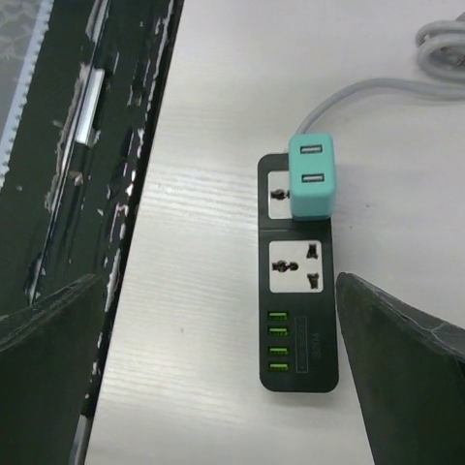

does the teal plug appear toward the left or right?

Right

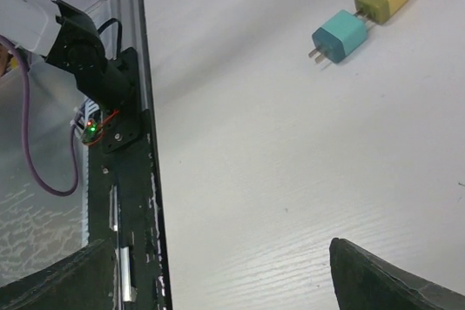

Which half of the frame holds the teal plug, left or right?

Right

